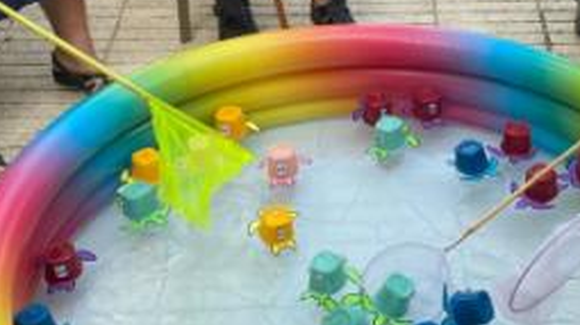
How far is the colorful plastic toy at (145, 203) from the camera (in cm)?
288.1
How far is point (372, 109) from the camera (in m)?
3.11
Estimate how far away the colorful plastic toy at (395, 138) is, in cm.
302.0
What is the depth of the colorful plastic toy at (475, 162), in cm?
291.4
